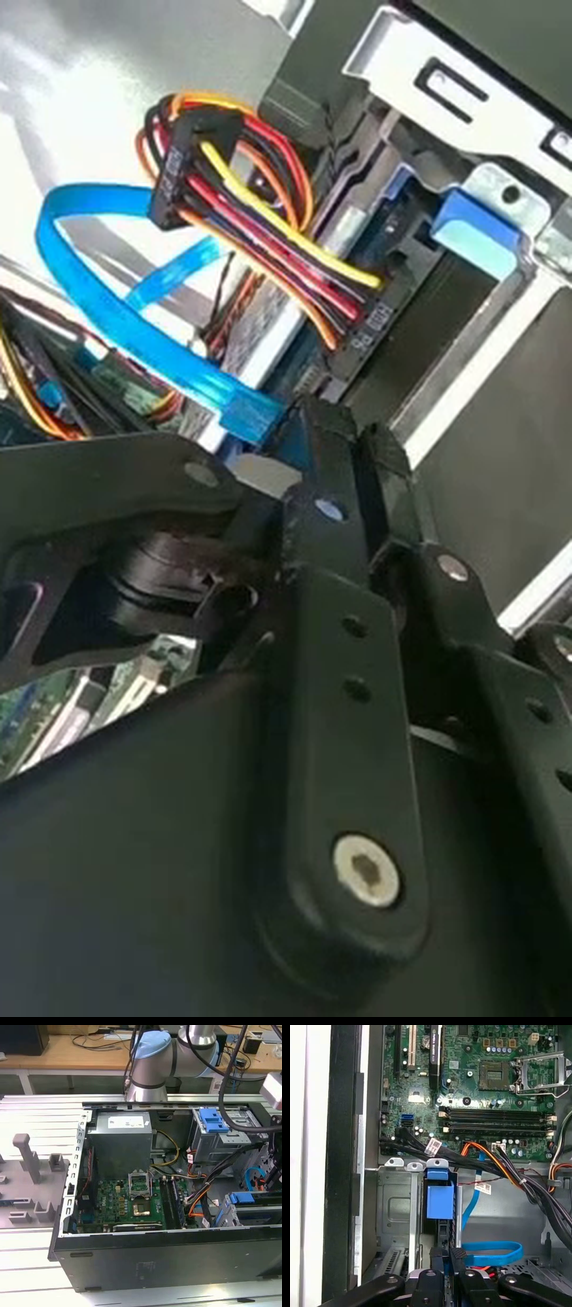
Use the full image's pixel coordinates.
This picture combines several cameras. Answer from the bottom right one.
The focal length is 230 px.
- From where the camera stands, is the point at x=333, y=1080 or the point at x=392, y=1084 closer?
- The point at x=333, y=1080
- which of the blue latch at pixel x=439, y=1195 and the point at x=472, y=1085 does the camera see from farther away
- The point at x=472, y=1085
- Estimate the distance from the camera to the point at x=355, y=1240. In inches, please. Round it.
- 7in
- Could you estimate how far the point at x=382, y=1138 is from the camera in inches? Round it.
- 12in
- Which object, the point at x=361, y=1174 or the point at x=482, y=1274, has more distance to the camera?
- The point at x=361, y=1174
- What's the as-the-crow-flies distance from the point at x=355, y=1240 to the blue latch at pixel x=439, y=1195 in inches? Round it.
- 3in
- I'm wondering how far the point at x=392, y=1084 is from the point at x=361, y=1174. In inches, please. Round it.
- 8in
